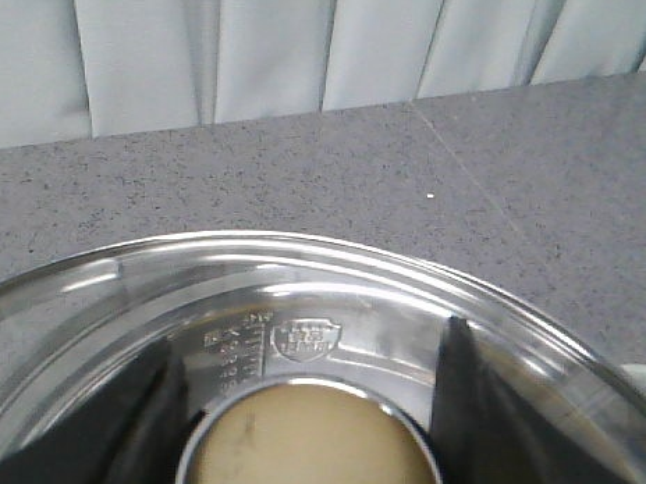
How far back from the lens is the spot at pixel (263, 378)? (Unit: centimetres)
11 centimeters

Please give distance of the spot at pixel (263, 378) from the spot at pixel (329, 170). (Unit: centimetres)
43 centimeters

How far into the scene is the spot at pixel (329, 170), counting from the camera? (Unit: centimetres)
53 centimeters

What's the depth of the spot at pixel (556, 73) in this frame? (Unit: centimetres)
67 centimeters

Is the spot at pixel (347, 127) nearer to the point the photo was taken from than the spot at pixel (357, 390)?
No

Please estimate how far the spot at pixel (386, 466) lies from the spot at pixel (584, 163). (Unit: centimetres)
53 centimeters

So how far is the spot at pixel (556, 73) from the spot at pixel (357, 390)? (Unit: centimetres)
64 centimeters

